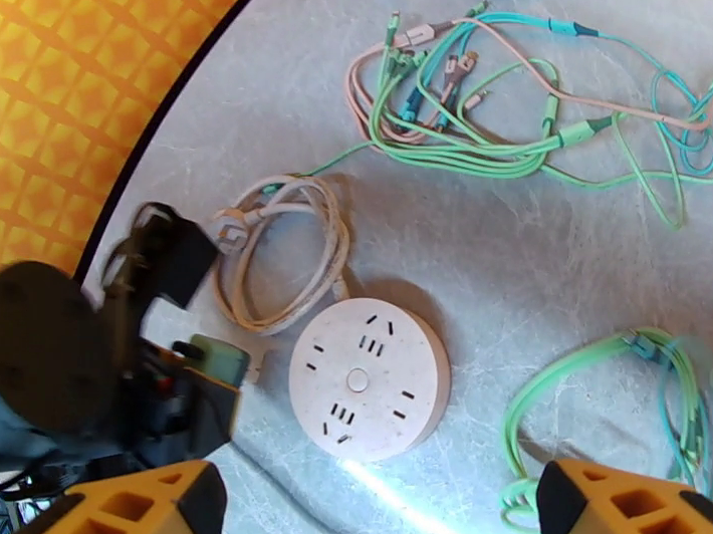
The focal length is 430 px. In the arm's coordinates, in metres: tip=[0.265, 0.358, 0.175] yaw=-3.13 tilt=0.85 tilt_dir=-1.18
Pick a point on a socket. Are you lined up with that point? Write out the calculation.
Socket: pixel (371, 365)
Going straight down, the gripper lands at: (492, 416)
Gap right in the picture ≈ -0.066 m
Gap up in the picture ≈ 0.034 m
Picture right, in the arm's axes = (cos(yaw), sin(yaw)) = (cos(-3.13), sin(-3.13)) = (-1.000, -0.012)
Picture up, in the arm's axes = (-sin(yaw), cos(yaw)) = (0.012, -1.000)
Move = gap right · picture right + gap up · picture up = -0.066 · (-1.000, -0.012) + 0.034 · (0.012, -1.000) = (0.066, -0.033) m
Goal = tip + move = (0.265, 0.358) + (0.066, -0.033) = (0.331, 0.325) m
Length of the move = √(0.066² + (-0.033)²) = 0.074 m
Lined up (within 0.02 m)? 0.074 ≥ 0.02, so no
